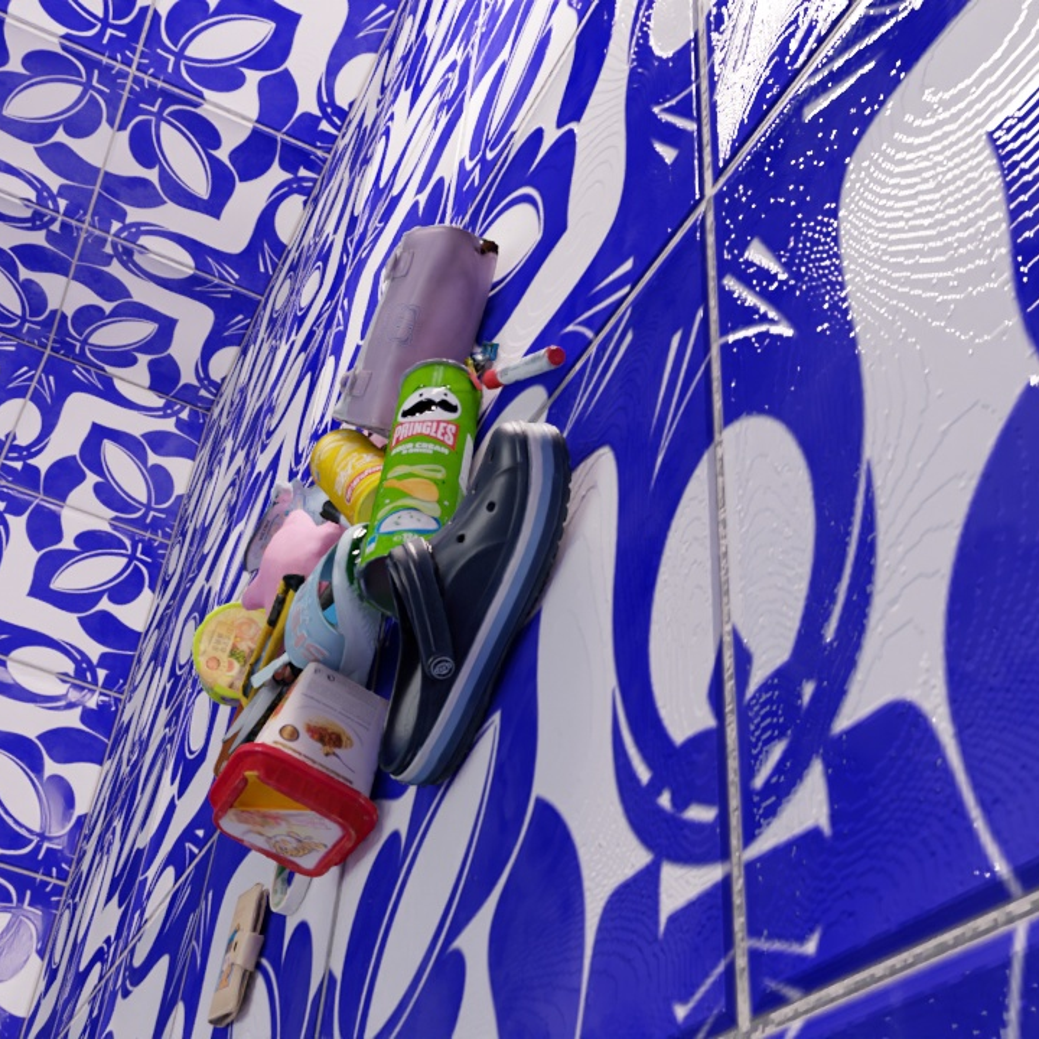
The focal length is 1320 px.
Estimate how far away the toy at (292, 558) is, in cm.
133.2
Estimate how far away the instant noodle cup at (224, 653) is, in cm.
152.6
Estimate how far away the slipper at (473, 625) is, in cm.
85.4
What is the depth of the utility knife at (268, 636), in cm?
128.5
